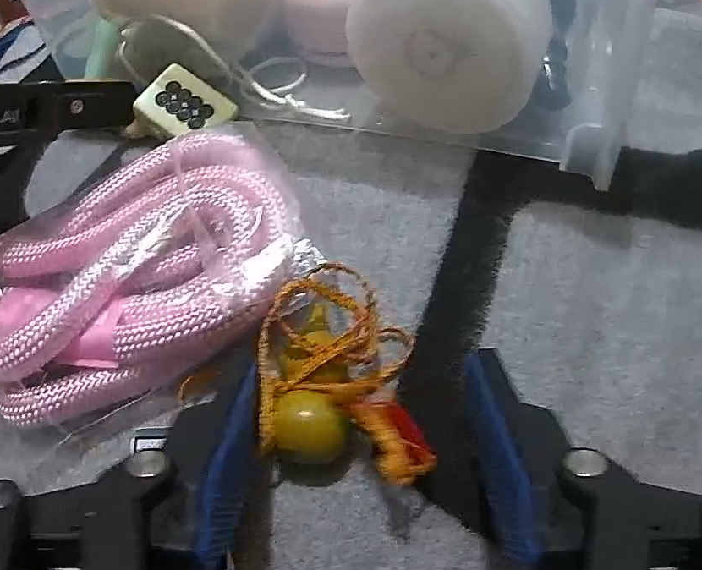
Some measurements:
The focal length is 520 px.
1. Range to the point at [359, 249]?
About 0.157 m.
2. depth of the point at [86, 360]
About 0.128 m.
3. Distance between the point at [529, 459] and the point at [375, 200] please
About 0.105 m.
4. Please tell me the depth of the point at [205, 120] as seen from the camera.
About 0.181 m.
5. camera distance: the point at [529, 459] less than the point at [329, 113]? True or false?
True.
